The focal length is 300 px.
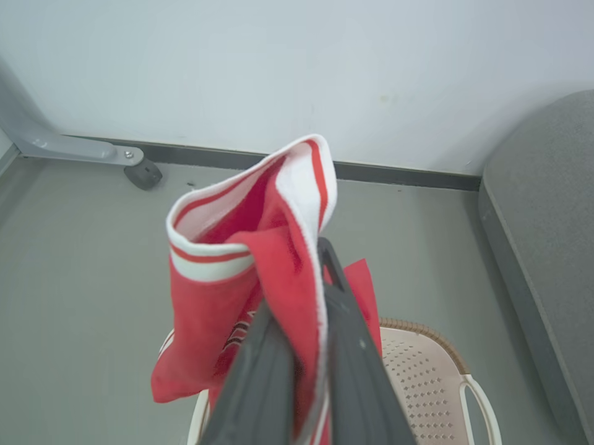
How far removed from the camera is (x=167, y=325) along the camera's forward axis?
44.6 cm

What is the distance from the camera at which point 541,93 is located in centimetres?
48.8

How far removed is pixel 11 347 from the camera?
1.287ft

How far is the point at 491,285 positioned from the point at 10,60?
2.945 ft

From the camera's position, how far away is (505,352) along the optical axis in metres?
0.497

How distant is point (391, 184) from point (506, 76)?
28.5cm

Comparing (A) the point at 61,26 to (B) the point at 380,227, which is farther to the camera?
(B) the point at 380,227

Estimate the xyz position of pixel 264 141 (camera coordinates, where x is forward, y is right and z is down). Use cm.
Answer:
(59.2, -6.2, -15.5)

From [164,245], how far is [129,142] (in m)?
0.225

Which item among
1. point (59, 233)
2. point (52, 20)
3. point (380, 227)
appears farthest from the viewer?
point (380, 227)

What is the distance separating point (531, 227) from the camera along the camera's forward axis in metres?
0.470

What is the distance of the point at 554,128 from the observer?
0.463m

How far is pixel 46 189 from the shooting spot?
1.765 ft

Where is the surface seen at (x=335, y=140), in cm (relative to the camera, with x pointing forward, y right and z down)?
(58.5, 7.3, -15.7)

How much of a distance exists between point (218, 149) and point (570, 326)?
0.645m

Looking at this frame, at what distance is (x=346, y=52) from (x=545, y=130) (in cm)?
34.9

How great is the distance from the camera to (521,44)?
424 mm

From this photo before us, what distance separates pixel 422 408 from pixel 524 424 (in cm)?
22.4

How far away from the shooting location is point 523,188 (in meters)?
0.497

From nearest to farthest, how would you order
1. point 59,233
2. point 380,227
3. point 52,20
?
point 52,20 → point 59,233 → point 380,227

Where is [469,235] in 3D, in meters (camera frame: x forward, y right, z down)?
(0.631, 0.368, 0.028)

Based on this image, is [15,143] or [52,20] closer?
[52,20]

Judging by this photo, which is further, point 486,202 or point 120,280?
point 486,202
